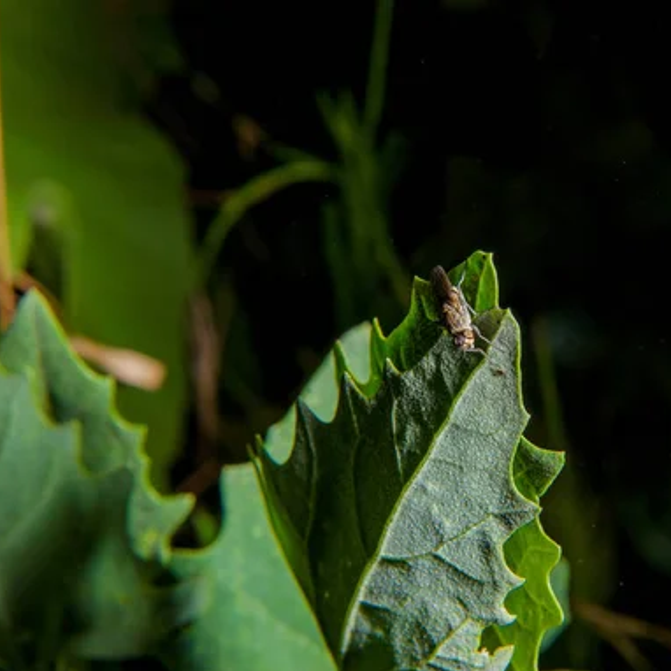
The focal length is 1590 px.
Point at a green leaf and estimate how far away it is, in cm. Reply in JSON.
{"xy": [122, 497], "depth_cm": 14.7}
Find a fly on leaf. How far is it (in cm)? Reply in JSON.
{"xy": [455, 311], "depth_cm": 12.4}
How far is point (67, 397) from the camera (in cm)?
15.1
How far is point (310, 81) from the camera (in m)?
0.180
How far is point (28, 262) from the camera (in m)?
0.198
